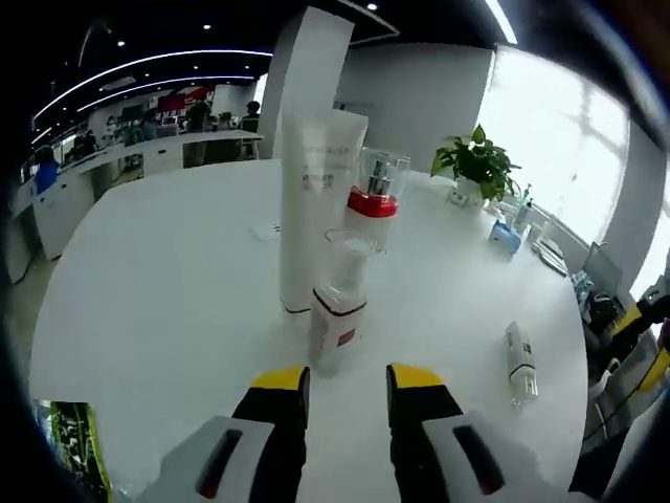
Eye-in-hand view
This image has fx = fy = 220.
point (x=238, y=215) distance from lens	36.8 cm
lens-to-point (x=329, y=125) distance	11.5 cm
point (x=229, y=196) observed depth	43.1 cm
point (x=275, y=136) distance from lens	206.1 cm
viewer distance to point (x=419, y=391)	7.8 cm
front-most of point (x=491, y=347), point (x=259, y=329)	point (x=259, y=329)
